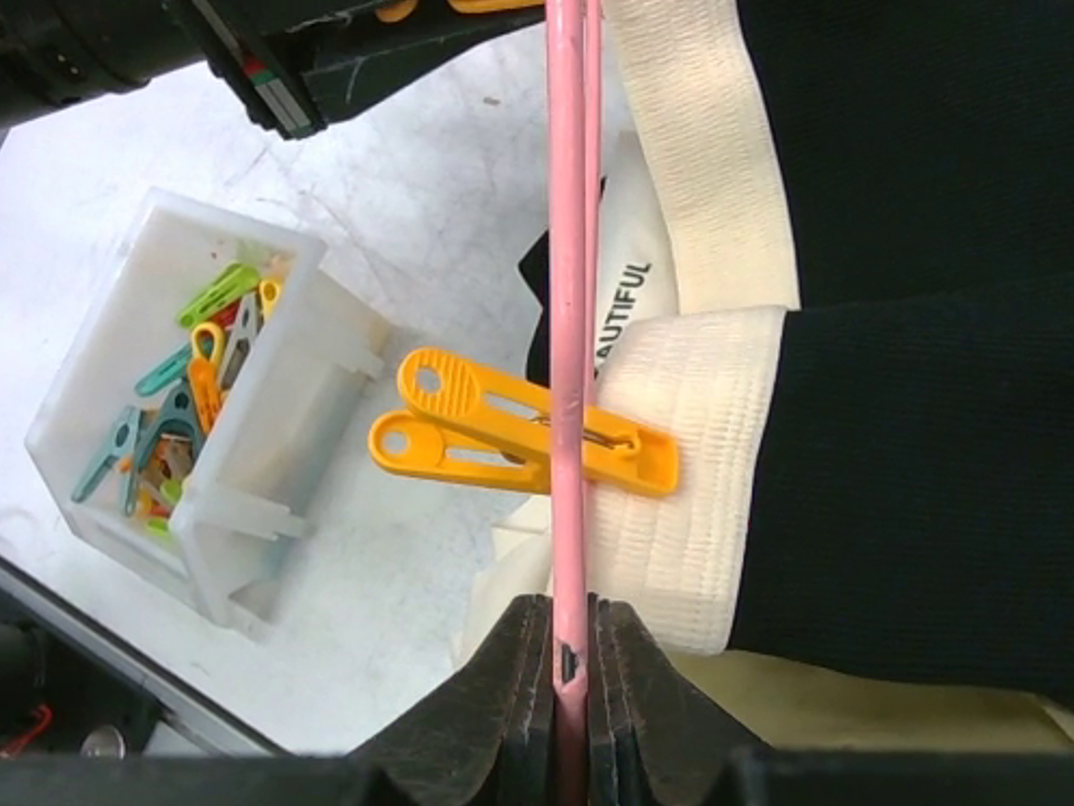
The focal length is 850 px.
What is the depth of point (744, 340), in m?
0.191
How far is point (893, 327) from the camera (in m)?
0.183
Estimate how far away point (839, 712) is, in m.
0.193
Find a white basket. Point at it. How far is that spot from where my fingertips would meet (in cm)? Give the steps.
Where the fingertips would meet: pixel (558, 606), depth ~ 14.9 cm
White basket: pixel (236, 521), depth ~ 38.2 cm
Ahead = object depth - fingertip depth = 38.2 - 14.9 = 23.3 cm
Right of the fingertips ~ -14.9 cm
Down from the fingertips ~ -0.8 cm
Distance = sqrt(ahead**2 + right**2 + down**2) = sqrt(23.3**2 + (-14.9)**2 + (-0.8)**2) = 27.7 cm
